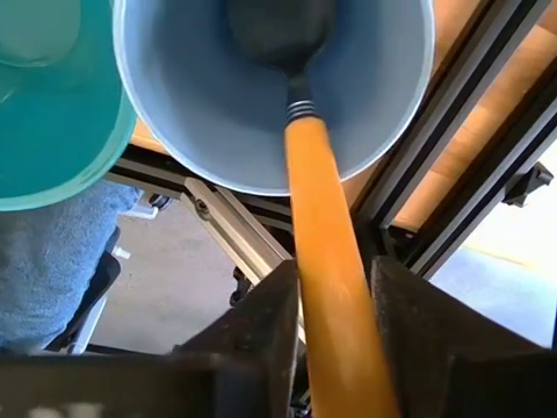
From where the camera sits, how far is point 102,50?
147 mm

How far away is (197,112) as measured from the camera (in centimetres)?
11.8

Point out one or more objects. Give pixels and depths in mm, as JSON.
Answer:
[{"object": "spoon", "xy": [318, 174], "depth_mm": 104}, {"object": "light blue cup", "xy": [185, 105], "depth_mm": 114}]

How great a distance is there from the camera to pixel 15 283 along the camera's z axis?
60.0cm

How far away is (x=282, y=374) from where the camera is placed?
0.233ft

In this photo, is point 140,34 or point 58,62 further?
point 58,62

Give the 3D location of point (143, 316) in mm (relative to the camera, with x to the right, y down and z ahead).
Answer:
(-571, 456, 1628)

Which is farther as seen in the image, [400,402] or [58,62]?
[58,62]

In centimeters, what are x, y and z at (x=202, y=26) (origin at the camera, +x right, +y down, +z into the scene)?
(-2.5, -6.0, 12.4)

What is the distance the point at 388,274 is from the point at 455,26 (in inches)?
5.69

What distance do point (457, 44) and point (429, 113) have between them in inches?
1.35

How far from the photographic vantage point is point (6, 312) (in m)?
0.607

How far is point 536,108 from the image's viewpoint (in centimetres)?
18.1

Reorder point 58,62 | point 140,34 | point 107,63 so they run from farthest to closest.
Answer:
point 58,62, point 107,63, point 140,34

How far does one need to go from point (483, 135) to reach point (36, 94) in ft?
0.722

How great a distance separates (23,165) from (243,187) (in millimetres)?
108

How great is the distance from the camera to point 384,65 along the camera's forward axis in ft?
0.345

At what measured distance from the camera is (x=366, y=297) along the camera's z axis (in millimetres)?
88
